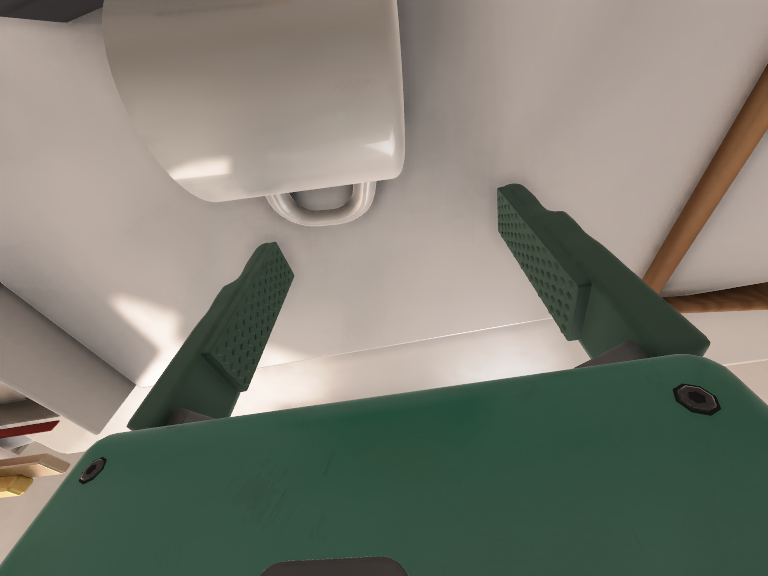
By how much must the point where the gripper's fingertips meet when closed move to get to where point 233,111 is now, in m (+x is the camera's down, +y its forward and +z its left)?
(-0.023, -0.063, 0.042)

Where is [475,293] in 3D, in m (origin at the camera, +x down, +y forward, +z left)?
(0.004, 0.192, -0.059)

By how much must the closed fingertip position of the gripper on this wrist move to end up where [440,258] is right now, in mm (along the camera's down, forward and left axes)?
(8, 32, -33)

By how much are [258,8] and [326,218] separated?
90 mm

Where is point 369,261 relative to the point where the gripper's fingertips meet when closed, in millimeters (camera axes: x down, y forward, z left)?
(9, 33, 9)

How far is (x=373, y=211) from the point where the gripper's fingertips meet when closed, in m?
0.022

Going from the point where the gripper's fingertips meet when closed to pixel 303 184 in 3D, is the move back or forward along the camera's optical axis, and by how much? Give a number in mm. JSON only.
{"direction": "back", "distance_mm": 38}

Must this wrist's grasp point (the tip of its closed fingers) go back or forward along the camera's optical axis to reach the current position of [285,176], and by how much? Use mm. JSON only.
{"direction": "back", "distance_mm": 45}

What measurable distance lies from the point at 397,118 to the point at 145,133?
0.071m

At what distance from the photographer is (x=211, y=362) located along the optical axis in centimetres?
9.4

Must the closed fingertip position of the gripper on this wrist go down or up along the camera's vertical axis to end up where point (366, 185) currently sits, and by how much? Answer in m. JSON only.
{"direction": "up", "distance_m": 0.023}

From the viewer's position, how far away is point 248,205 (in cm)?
15.6

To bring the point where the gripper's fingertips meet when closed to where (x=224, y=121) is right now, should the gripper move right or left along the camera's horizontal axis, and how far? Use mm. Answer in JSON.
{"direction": "left", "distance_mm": 45}

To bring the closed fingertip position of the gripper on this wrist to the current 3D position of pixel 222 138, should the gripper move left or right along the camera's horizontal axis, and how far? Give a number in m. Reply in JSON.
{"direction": "left", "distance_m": 0.047}

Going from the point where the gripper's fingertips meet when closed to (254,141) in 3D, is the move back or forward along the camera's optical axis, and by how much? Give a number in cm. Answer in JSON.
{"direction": "back", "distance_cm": 5.7}

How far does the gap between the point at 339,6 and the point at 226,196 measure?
0.069 metres

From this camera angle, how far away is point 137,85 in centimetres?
7.8

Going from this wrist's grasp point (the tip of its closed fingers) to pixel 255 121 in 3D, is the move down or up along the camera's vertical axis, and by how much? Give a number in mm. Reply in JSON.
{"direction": "up", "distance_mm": 21}

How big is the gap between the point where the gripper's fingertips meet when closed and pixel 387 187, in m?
0.026

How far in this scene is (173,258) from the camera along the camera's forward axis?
0.177m
